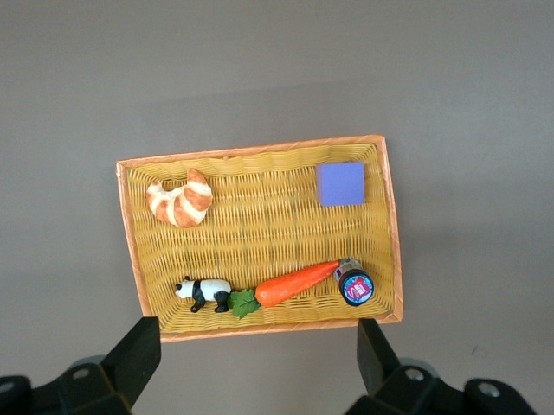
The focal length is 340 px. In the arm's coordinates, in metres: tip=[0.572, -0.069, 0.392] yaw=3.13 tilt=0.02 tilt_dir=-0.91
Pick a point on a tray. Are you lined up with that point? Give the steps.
Tray: pixel (266, 228)
Spot straight below the gripper: (276, 231)
Error right in the image ≈ -0.017 m
Error up in the image ≈ 0.005 m
Image right, in the arm's axes = (cos(yaw), sin(yaw)) = (cos(3.13), sin(3.13)) = (-1.000, 0.012)
Image up, in the arm's axes = (-sin(yaw), cos(yaw)) = (-0.012, -1.000)
Move = error right × image right + error up × image up = -0.017 × (-1.000, 0.012) + 0.005 × (-0.012, -1.000) = (0.017, -0.005) m
Target = tip + move = (0.572, -0.069) + (0.017, -0.005) = (0.589, -0.074) m
Distance to move = √(0.017² + (-0.005)²) = 0.018 m
Lined up (within 0.02 m)? 0.018 < 0.02, so yes
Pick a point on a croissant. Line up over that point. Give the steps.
Croissant: pixel (182, 207)
Spot straight below the gripper: (276, 231)
Error right in the image ≈ -0.140 m
Error up in the image ≈ 0.046 m
Image right, in the arm's axes = (cos(yaw), sin(yaw)) = (cos(3.13), sin(3.13)) = (-1.000, 0.012)
Image up, in the arm's axes = (-sin(yaw), cos(yaw)) = (-0.012, -1.000)
Move = error right × image right + error up × image up = -0.140 × (-1.000, 0.012) + 0.046 × (-0.012, -1.000) = (0.139, -0.048) m
Target = tip + move = (0.572, -0.069) + (0.139, -0.048) = (0.711, -0.117) m
Distance to move = √(0.139² + (-0.048)²) = 0.147 m
Already lined up (within 0.02 m)? 0.147 ≥ 0.02, so no
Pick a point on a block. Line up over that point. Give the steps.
Block: pixel (339, 179)
Spot straight below the gripper: (276, 231)
Error right in the image ≈ 0.094 m
Error up in the image ≈ 0.082 m
Image right, in the arm's axes = (cos(yaw), sin(yaw)) = (cos(3.13), sin(3.13)) = (-1.000, 0.012)
Image up, in the arm's axes = (-sin(yaw), cos(yaw)) = (-0.012, -1.000)
Move = error right × image right + error up × image up = 0.094 × (-1.000, 0.012) + 0.082 × (-0.012, -1.000) = (-0.095, -0.081) m
Target = tip + move = (0.572, -0.069) + (-0.095, -0.081) = (0.477, -0.150) m
Distance to move = √((-0.095)² + (-0.081)²) = 0.125 m
Already lined up (within 0.02 m)? 0.125 ≥ 0.02, so no
